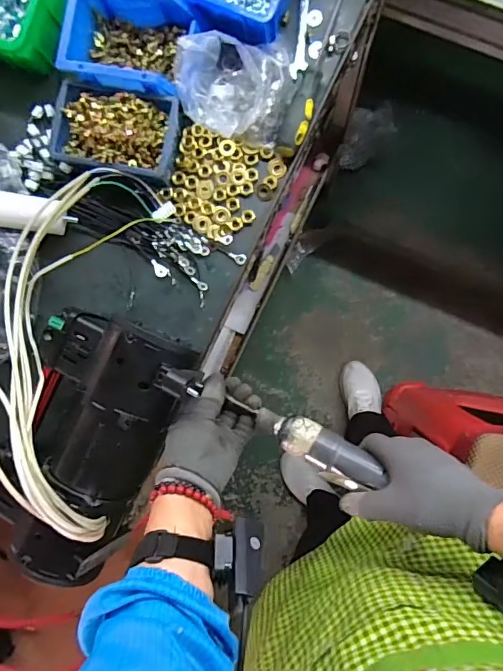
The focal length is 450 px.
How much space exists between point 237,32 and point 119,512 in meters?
0.563

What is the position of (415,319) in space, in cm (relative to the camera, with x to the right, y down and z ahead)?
(44.4, -4.2, 123.0)

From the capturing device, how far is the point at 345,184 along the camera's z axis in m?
1.236

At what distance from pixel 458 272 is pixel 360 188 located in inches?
15.00

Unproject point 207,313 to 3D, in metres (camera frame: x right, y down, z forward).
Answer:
(-0.054, -0.027, 0.559)

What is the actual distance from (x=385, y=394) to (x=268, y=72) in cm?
91.6

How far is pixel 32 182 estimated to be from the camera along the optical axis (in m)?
0.569

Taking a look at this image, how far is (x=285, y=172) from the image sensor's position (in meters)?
0.548

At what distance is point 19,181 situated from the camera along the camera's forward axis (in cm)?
57.2

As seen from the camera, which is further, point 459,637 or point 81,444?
point 81,444

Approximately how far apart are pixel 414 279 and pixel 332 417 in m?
0.486

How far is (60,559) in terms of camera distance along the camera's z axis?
45.4 centimetres

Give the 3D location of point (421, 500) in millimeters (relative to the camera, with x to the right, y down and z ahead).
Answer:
(152, 148, 406)

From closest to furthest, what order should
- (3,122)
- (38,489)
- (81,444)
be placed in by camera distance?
(38,489) → (81,444) → (3,122)

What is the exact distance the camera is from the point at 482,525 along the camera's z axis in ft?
1.221

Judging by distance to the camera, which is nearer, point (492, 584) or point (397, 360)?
point (492, 584)

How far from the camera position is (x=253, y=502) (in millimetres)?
1278

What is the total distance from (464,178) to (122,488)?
1233 millimetres

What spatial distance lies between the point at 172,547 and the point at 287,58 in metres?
0.542

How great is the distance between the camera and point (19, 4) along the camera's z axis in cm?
55.1

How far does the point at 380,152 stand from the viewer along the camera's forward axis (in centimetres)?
122.6

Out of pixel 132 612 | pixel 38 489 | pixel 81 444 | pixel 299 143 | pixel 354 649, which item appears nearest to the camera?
pixel 132 612
